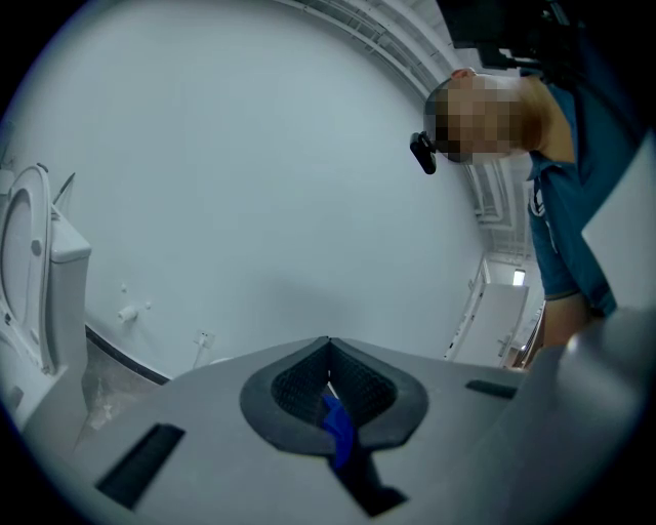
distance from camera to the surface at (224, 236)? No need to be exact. Roughly 21 in from the viewpoint.
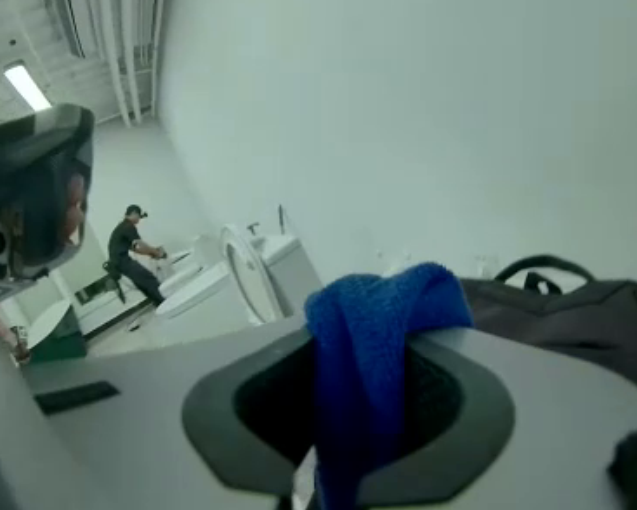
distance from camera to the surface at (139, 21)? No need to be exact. Roughly 54 in from the viewpoint.
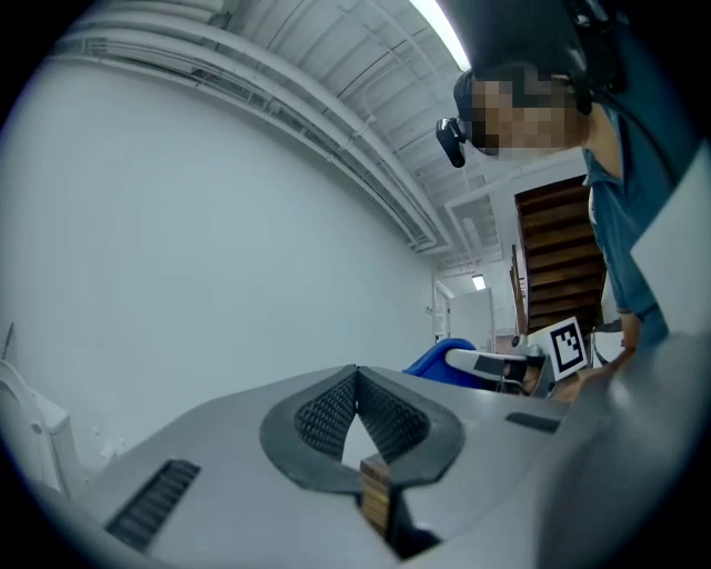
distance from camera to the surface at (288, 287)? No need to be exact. Roughly 37 in from the viewpoint.
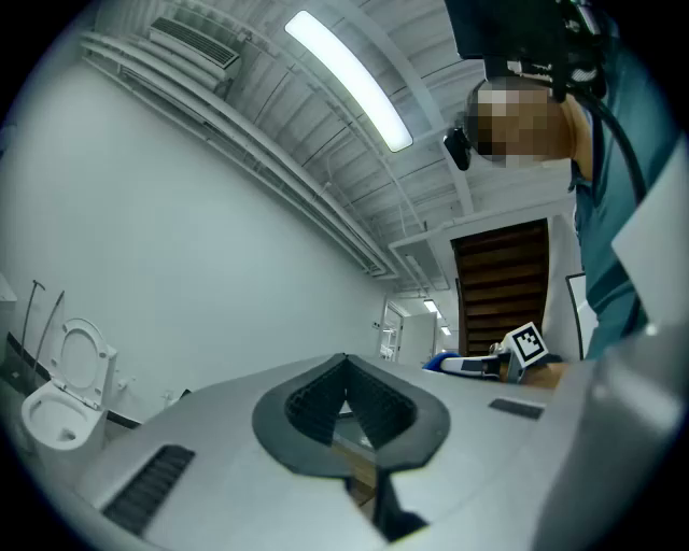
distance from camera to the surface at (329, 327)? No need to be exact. Roughly 77 in from the viewpoint.
